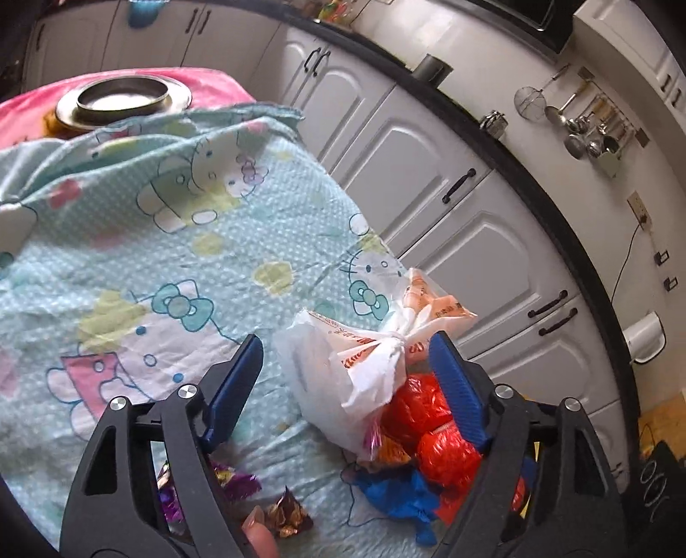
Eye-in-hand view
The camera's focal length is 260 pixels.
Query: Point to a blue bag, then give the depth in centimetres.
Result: <399, 494>, 11.8 cm
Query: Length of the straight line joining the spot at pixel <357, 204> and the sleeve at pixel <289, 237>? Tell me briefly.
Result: This image doesn't seem to have a sleeve in it.
